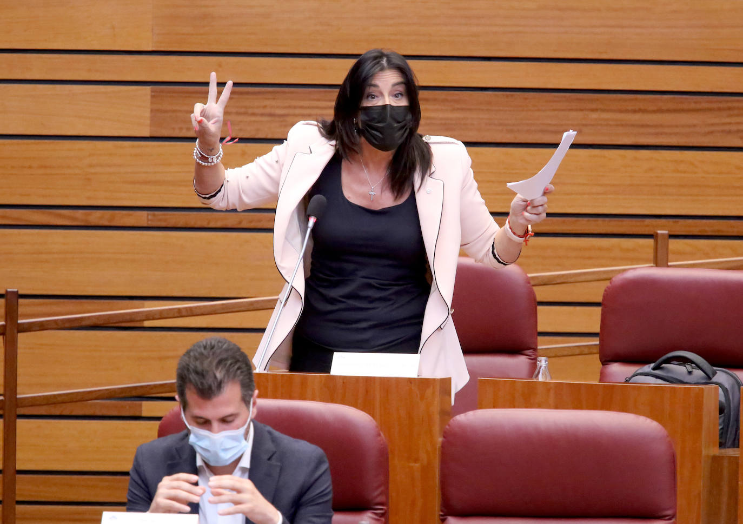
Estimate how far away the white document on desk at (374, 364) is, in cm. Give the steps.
Edge pixels: (331, 364), (418, 365)
Physical size ~ 20.7 cm
Size in pixels = sqrt((418 - 331)**2 + (365 - 364)**2) = 87 px
Focal length ~ 6190 px
Depth = focal length * physical size / size in pixels = 6190 * 20.7 / 87 = 1472.8 cm
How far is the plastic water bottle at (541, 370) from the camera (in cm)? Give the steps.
Edge pixels: (541, 356), (541, 380)
Physical size ~ 5.8 cm
Size in pixels = 380 - 356 = 24 px
Depth = focal length * physical size / size in pixels = 6190 * 5.8 / 24 = 1495.9 cm
